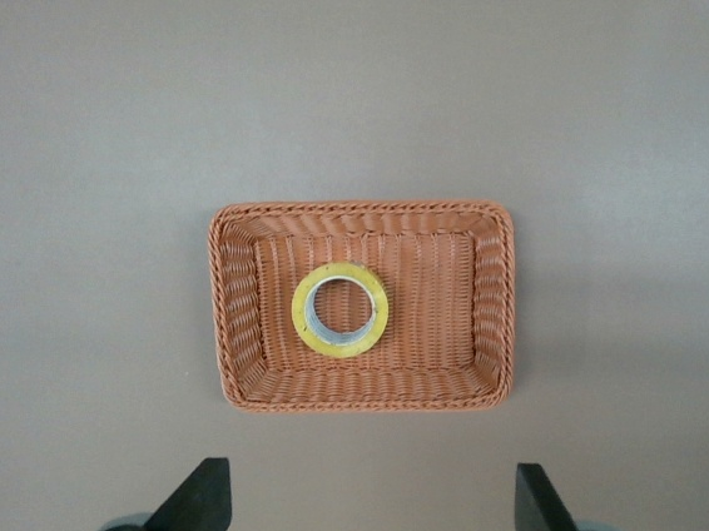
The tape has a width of 110 mm.
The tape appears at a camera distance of 573 mm.
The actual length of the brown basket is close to 345 mm.
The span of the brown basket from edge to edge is 243 mm.
